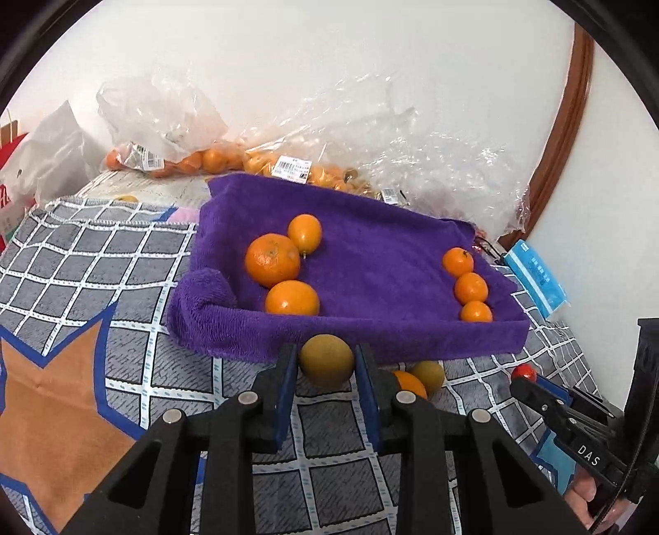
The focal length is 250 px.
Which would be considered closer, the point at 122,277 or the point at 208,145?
the point at 122,277

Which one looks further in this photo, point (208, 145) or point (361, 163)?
point (361, 163)

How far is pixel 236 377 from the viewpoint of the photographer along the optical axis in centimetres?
13.3

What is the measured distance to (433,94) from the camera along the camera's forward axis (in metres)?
0.359

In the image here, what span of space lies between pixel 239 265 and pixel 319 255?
3.30 inches

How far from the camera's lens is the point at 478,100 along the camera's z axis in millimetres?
361

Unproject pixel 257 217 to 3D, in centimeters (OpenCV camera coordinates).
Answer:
(-6.8, -6.9, 24.1)

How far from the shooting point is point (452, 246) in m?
0.337

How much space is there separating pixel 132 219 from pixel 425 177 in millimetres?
404

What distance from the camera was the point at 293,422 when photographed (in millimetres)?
121

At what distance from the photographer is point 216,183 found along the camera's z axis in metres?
0.244

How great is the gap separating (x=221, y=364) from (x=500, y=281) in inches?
12.64

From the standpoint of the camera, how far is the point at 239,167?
0.360 m

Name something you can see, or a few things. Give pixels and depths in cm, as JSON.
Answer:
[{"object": "greenish-brown fruit", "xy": [326, 360], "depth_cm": 11.2}, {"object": "checked blanket", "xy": [124, 255], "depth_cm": 16.5}, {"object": "purple towel", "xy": [379, 264], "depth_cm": 26.3}]

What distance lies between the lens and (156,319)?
132 mm

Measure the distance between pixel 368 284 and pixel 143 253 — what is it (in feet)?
0.668

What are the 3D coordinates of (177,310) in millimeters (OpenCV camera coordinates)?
(-82, 13, 123)

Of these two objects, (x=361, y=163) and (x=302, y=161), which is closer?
(x=302, y=161)
